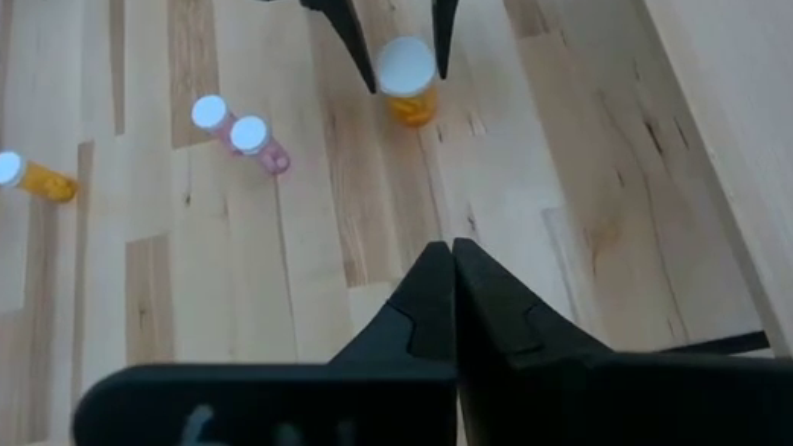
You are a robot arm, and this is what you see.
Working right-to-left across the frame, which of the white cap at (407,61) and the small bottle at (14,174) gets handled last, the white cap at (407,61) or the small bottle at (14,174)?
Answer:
The small bottle
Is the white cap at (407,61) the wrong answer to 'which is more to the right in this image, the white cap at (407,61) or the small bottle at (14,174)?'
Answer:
No
